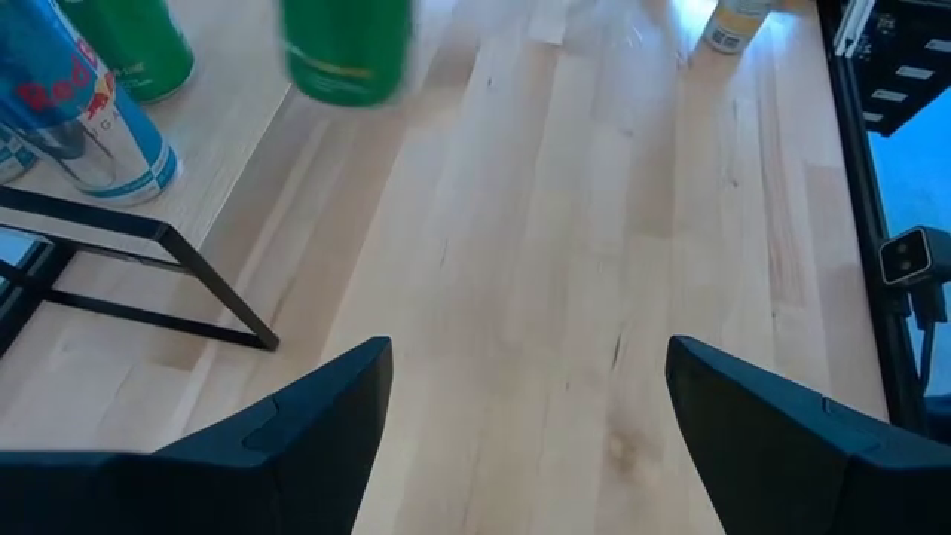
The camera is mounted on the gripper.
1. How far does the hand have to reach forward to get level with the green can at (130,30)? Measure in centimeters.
About 20.3 cm
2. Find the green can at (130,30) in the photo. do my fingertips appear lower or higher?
Lower
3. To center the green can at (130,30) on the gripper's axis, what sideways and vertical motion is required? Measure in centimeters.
21.0 cm to the left, 9.2 cm up
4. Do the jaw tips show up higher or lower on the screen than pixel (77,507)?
Higher
